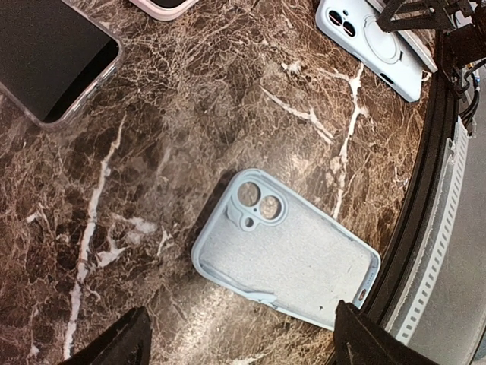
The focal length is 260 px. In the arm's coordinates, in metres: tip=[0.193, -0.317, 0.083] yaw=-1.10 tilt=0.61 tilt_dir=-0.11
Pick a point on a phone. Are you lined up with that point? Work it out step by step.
Phone: at (58, 55)
Going straight down, the gripper lands at: (207, 281)
Offset right in the image ≈ -0.100 m
Offset up in the image ≈ 0.139 m
Image right, in the arm's axes = (cos(yaw), sin(yaw)) = (cos(-1.10), sin(-1.10)) = (0.454, -0.891)
Image up, in the arm's axes = (-sin(yaw), cos(yaw)) = (0.891, 0.454)
Move = offset right × image right + offset up × image up = -0.100 × (0.454, -0.891) + 0.139 × (0.891, 0.454) = (0.078, 0.152) m
New position = tip + move = (0.193, -0.317) + (0.078, 0.152) = (0.271, -0.165) m
Length of the move = √(0.078² + 0.152²) = 0.171 m
Lined up (within 0.02 m)? 0.171 ≥ 0.02, so no
